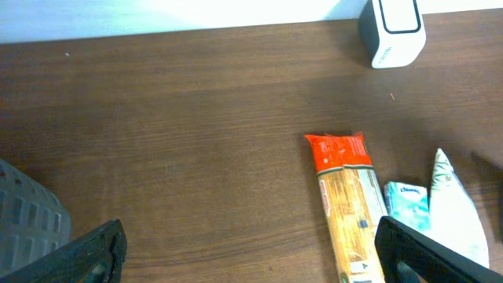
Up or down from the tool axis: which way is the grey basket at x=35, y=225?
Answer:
Down.
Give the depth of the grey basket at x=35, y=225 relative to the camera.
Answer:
25.0 centimetres.
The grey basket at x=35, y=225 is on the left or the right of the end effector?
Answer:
Left.
